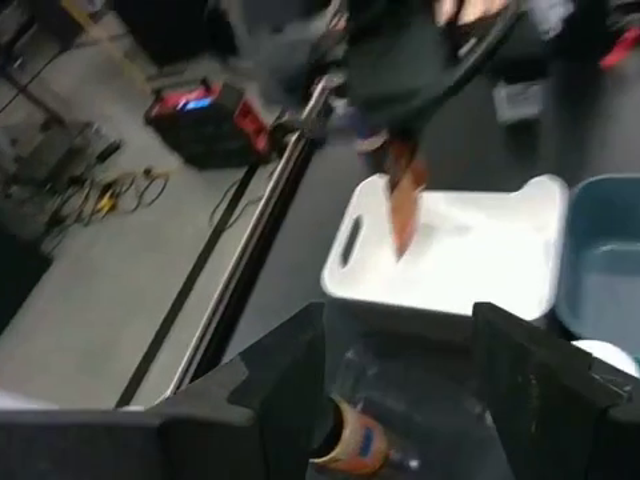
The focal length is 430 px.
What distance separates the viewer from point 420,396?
0.379 m

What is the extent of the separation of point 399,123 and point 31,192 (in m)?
3.479

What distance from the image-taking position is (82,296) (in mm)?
2229

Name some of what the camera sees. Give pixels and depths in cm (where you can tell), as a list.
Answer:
- clear tray (431,360)
- brown-capped bottle (351,438): 30.8 cm

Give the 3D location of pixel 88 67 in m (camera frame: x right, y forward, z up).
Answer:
(-2.118, 4.179, 1.591)

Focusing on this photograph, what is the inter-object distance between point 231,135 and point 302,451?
2.047 metres

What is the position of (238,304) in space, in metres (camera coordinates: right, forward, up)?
(-0.099, 0.539, -0.079)

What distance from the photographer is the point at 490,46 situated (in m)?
0.240

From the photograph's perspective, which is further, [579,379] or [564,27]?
[564,27]

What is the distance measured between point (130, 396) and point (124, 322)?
37.3 centimetres

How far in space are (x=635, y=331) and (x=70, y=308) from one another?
94.87 inches

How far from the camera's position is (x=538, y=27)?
255mm

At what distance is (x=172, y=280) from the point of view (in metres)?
1.989

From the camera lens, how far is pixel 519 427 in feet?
0.254

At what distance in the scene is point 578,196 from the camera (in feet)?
1.098

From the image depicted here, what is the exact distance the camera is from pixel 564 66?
0.518 m

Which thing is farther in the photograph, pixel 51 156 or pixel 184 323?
pixel 51 156

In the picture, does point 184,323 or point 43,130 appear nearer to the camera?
point 184,323
